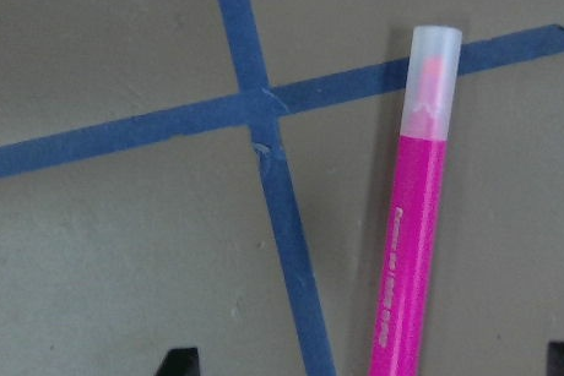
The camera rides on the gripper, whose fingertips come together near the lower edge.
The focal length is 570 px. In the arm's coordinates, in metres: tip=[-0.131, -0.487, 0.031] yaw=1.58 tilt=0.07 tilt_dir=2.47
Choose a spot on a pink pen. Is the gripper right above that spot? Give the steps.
Pink pen: at (435, 44)
Spot straight below the gripper: (357, 315)
Error right in the picture ≈ 0.025 m
Error up in the picture ≈ 0.092 m
Picture right, in the arm's axes = (cos(yaw), sin(yaw)) = (cos(1.58), sin(1.58)) = (-0.009, 1.000)
Picture up, in the arm's axes = (-sin(yaw), cos(yaw)) = (-1.000, -0.009)
Move = error right × picture right + error up × picture up = 0.025 × (-0.009, 1.000) + 0.092 × (-1.000, -0.009) = (-0.092, 0.024) m
New position = tip + move = (-0.131, -0.487) + (-0.092, 0.024) = (-0.223, -0.463) m
Length of the move = √((-0.092)² + 0.024²) = 0.095 m
Lined up (within 0.02 m)? 0.095 ≥ 0.02, so no
